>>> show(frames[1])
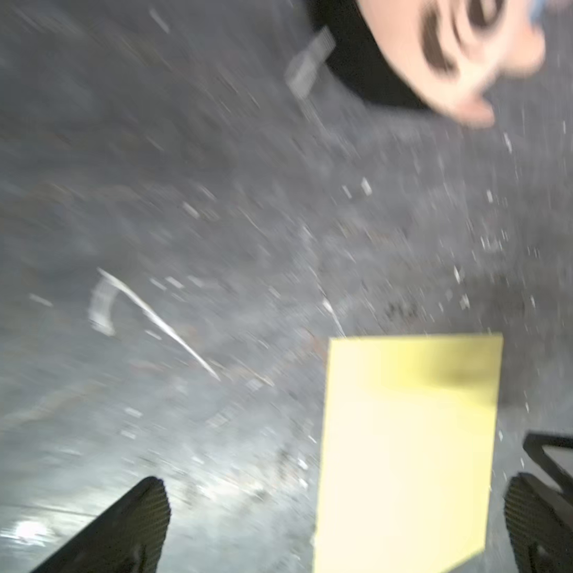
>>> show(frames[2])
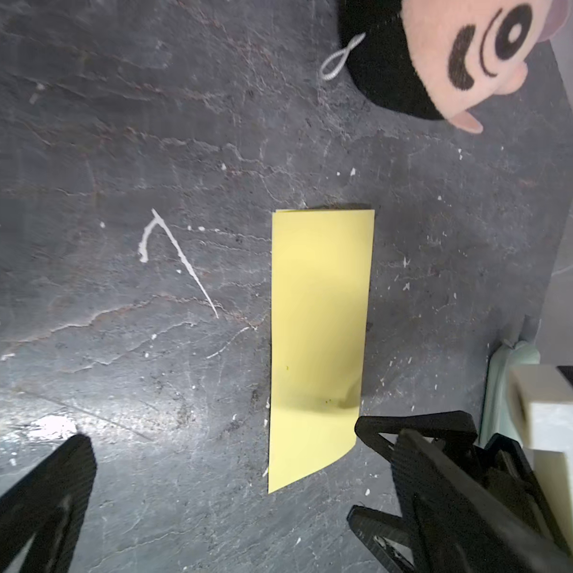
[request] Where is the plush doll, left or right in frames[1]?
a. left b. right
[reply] b
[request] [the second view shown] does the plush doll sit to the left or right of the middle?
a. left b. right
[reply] b
